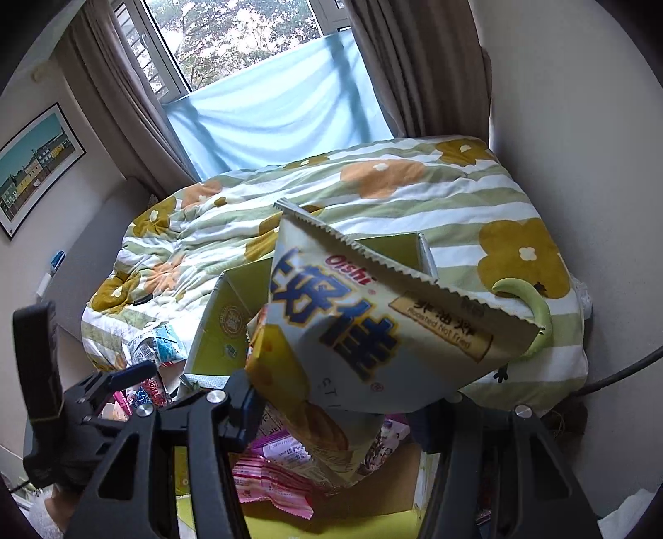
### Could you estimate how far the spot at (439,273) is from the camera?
58.0 centimeters.

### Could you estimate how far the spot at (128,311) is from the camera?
86.8 centimeters.

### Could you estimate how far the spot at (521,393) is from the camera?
37.5 centimeters.

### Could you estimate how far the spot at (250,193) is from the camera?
106.3 centimeters.

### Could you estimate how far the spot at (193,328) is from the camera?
46.3 centimeters.

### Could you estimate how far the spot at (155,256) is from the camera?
105.1 centimeters.

